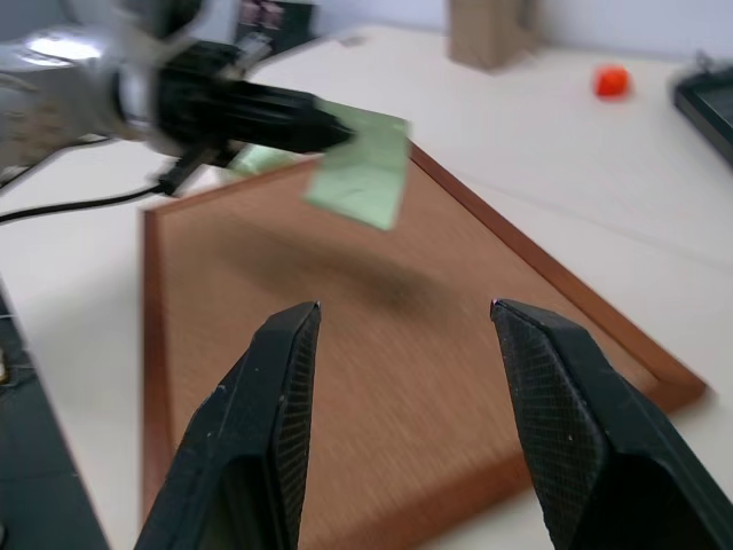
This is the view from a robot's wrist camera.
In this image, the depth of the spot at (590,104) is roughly 525 millimetres.
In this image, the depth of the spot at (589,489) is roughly 61 millimetres.
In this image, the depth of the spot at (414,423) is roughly 243 millimetres.
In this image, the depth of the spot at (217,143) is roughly 247 millimetres.
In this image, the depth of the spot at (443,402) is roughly 249 millimetres.
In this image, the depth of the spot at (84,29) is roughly 253 millimetres.
